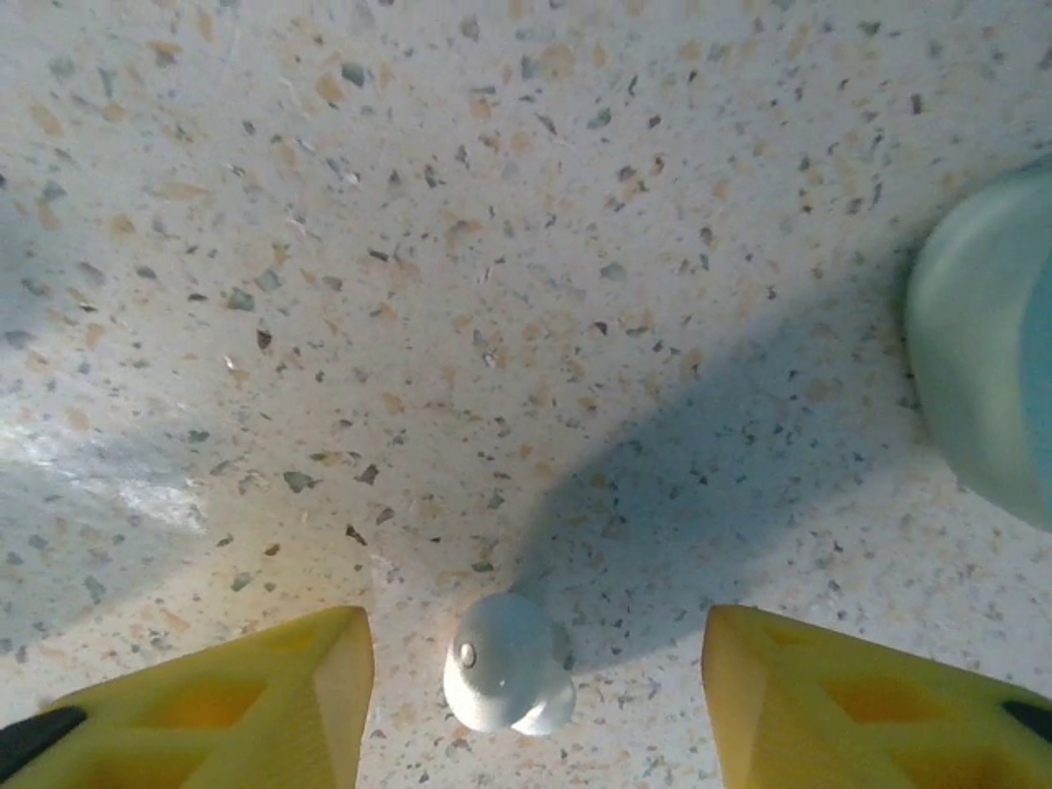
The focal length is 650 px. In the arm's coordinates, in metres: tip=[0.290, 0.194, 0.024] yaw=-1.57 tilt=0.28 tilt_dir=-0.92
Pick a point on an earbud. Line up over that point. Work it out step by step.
Earbud: at (507, 663)
Where the gripper would land: (531, 624)
Offset right in the image ≈ -0.005 m
Offset up in the image ≈ -0.004 m
Image right, in the arm's axes = (cos(yaw), sin(yaw)) = (cos(-1.57), sin(-1.57)) = (0.001, -1.000)
Image up, in the arm's axes = (-sin(yaw), cos(yaw)) = (1.000, 0.001)
Move = offset right · image right + offset up · image up = -0.005 · (0.001, -1.000) + (-0.004) · (1.000, 0.001) = (-0.004, 0.005) m
Goal = tip + move = (0.290, 0.194) + (-0.004, 0.005) = (0.286, 0.199) m
Distance to move = √((-0.004)² + 0.005²) = 0.006 m
Lined up before moving (within 0.02 m)? 0.006 < 0.02, so yes
